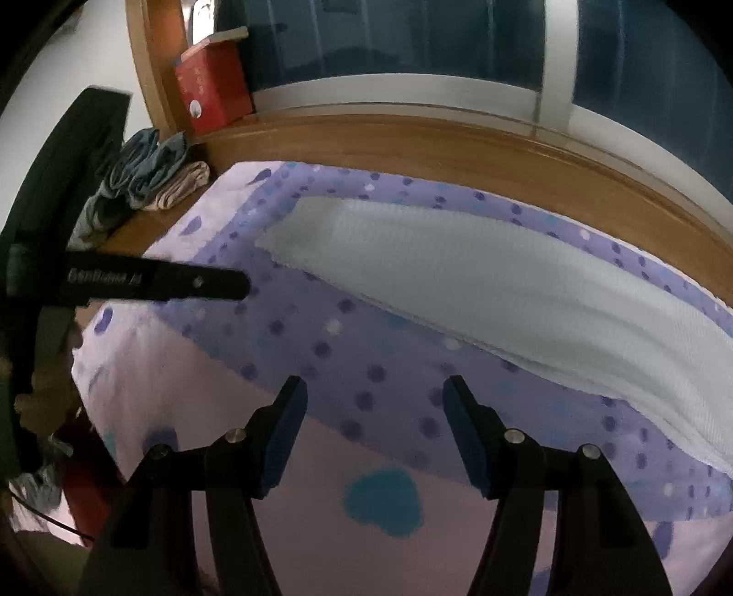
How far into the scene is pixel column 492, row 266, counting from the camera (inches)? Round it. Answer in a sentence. Seen from the camera, pixel column 492, row 266 lies at a depth of 9 in.
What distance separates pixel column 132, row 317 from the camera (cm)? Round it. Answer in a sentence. Measured from the camera, pixel column 132, row 317 is 25 cm away.
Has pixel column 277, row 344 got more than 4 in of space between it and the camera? yes
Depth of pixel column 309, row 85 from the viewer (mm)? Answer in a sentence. The estimated depth of pixel column 309, row 85 from the camera is 388 mm.
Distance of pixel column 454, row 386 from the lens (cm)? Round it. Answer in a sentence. Pixel column 454, row 386 has a depth from the camera of 11 cm.
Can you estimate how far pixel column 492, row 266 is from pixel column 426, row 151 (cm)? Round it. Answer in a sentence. The distance from pixel column 426, row 151 to pixel column 492, row 266 is 15 cm.
